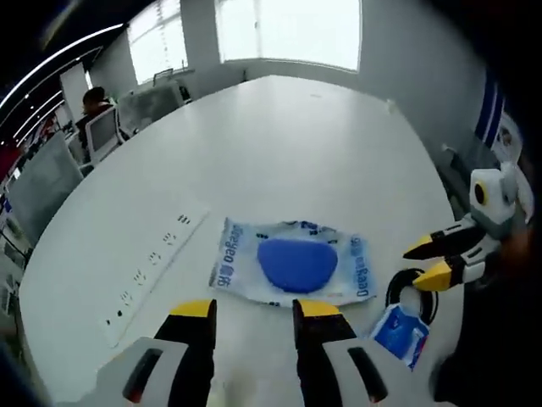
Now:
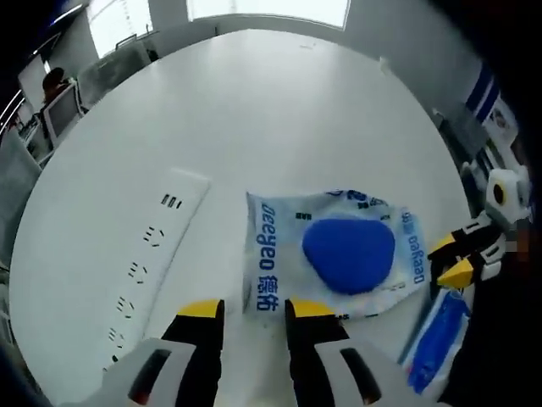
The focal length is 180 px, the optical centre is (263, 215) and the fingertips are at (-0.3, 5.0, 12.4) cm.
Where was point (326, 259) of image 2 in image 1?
[274, 265]
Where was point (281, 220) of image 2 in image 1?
[247, 237]
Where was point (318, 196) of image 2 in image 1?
[276, 224]
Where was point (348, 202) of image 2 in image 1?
[301, 229]
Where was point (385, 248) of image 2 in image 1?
[326, 264]
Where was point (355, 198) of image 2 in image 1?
[307, 227]
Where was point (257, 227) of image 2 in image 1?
[226, 238]
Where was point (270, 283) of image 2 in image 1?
[228, 281]
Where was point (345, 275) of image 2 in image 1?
[286, 277]
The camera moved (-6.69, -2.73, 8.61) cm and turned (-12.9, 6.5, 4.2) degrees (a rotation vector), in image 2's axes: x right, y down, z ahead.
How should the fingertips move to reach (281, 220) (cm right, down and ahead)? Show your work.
In image 1: (247, 237)
Lens distortion: small
With the camera's turn undone = (247, 237) rotated by (12.9, -6.5, -4.2) degrees = (226, 198)
Parallax in x = 226 − 281 = -55 px
Pixels from centre = 226 − 263 = -37 px
Depth = (focal length × move right − pixels from centre × move ahead) ÷ parallax = (180 × (-6.69) − (-37) × 8.61) ÷ (-55) = (-1204.2 − (-318.57)) ÷ (-55) = -885.63 ÷ (-55) = 16.1 cm
Right of the camera = (x − centre x) × depth ÷ focal length = (281 − 263) × 16.1 ÷ 180 = 1.6 cm
Down from the camera = (y − centre y) × depth ÷ focal length = (220 − 215) × 16.1 ÷ 180 = 0.4 cm
From the fingertips = (right, down, depth) − fingertips = (1.6, 0.4, 16.1) − (-0.3, 5.0, 12.4) = (1.9, -4.6, 3.7) cm
Would the fingertips close on that exact spot? no
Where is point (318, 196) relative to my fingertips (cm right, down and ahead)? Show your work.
In image 1: (276, 224)
Lens distortion: small
With the camera's turn undone = (276, 224) rotated by (12.9, -6.5, -4.2) degrees = (255, 183)
Parallax in x = 255 − 318 = -63 px
Pixels from centre = 255 − 263 = -8 px
Depth = (focal length × move right − pixels from centre × move ahead) ÷ parallax = (180 × (-6.69) − (-8) × 8.61) ÷ (-63) = (-1204.2 − (-68.88)) ÷ (-63) = -1135.32 ÷ (-63) = 18.0 cm
Right of the camera ≈ 5.7 cm
Down from the camera ≈ -2.0 cm
From the fingertips = (right, down, depth) − fingertips = (5.7, -2.0, 18.0) − (-0.3, 5.0, 12.4) = (6.0, -7.0, 5.6) cm
Would the fingertips close on that exact spot? no
